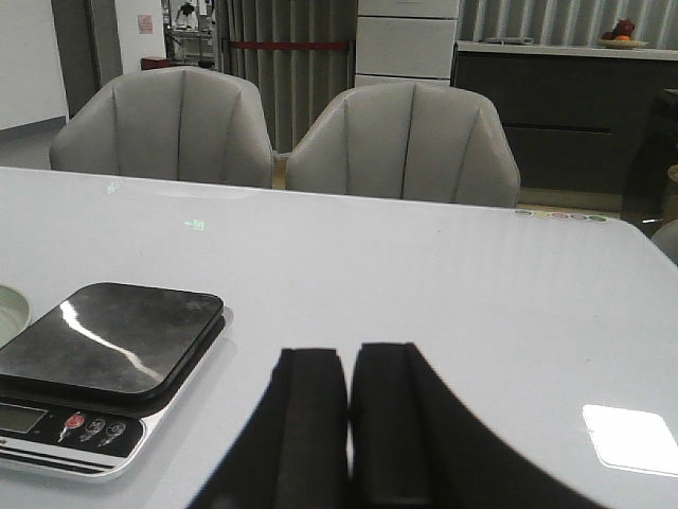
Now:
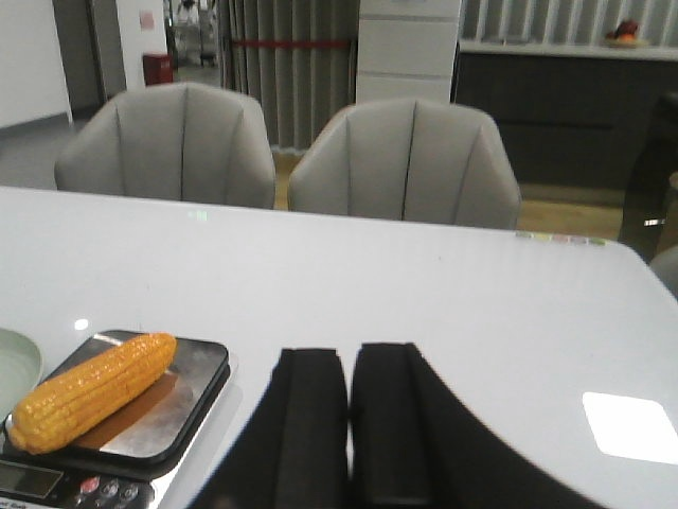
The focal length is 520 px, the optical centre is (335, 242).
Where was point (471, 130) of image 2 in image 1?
[470, 113]
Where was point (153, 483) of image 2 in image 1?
[141, 420]
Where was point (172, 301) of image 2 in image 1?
[165, 265]
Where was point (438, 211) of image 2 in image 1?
[437, 195]
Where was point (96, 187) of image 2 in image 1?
[91, 169]
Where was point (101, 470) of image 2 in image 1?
[86, 408]
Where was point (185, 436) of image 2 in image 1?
[177, 377]
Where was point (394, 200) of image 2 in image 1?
[393, 183]
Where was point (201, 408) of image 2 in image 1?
[194, 353]
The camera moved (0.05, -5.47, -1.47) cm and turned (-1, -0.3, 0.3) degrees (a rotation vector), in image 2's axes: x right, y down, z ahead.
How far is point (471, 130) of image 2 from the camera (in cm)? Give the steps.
Match in image 1: (470, 113)
Lens distortion: small
Without the rotation = (470, 113) rotated by (1, 0.3, -0.3) degrees = (473, 102)
Shift in y = 102 - 130 = -28 px
Pixels from centre = 102 - 242 = -140 px
Depth = (focal length · move down - pixels from centre · move ahead) / shift = (520 · (-5.47) - (-140) · (-1.47)) / (-28) = (-2844.4 - 205.8) / (-28) = -3050.2 / (-28) = 108.9 cm
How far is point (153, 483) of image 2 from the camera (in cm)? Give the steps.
Match in image 1: (141, 420)
Lens distortion: small
Without the rotation = (141, 420) rotated by (1, 0.3, -0.3) degrees = (146, 411)
Shift in y = 411 - 483 = -72 px
Pixels from centre = 411 - 242 = 169 px
Depth = (focal length · move down - pixels from centre · move ahead) / shift = (520 · (-5.47) - 169 · (-1.47)) / (-72) = (-2844.4 - (-248.43)) / (-72) = -2595.97 / (-72) = 36.1 cm
